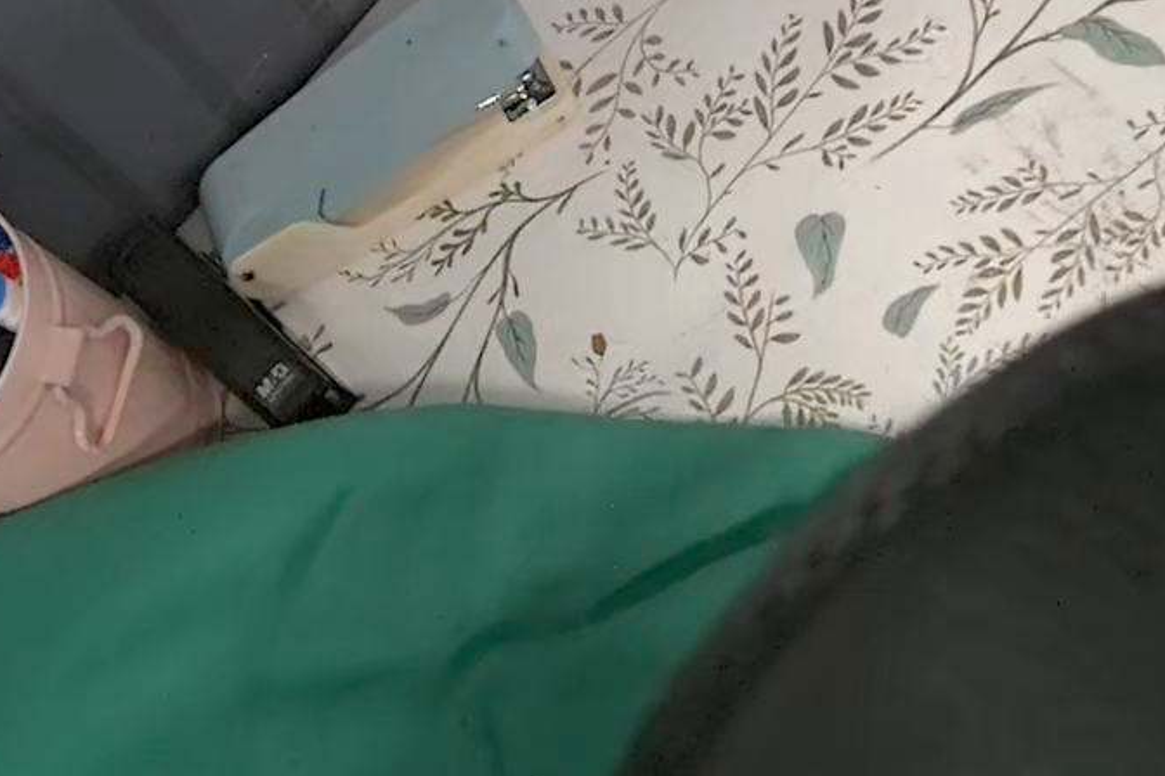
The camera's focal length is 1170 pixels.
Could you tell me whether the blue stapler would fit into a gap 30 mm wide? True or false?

False

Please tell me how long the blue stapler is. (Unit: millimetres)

142 mm

